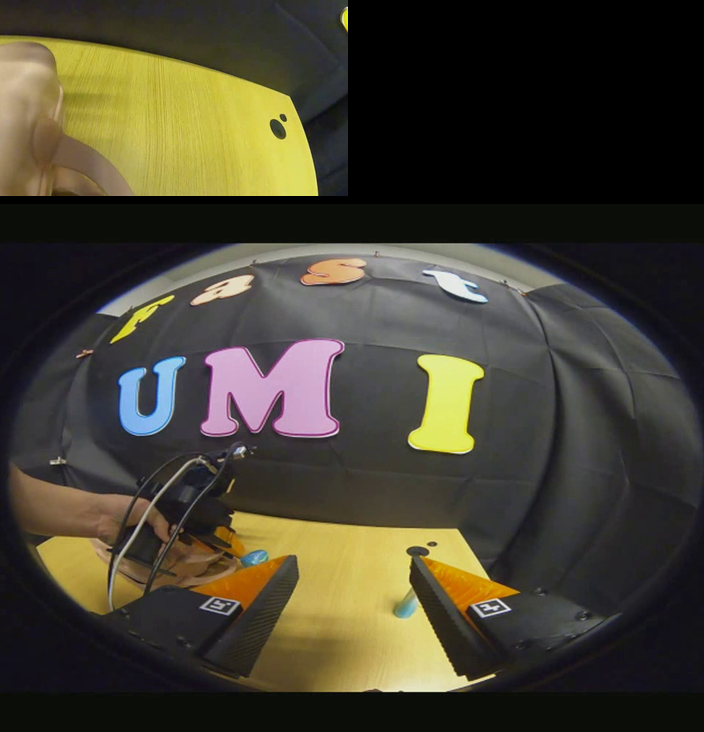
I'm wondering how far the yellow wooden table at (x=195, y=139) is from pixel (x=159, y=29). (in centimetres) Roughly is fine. 21 cm
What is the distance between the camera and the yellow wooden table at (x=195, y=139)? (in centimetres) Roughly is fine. 30 cm
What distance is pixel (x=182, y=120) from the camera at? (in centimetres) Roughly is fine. 32 cm
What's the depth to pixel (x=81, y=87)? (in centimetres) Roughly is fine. 29 cm
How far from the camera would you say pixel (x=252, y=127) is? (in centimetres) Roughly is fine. 37 cm
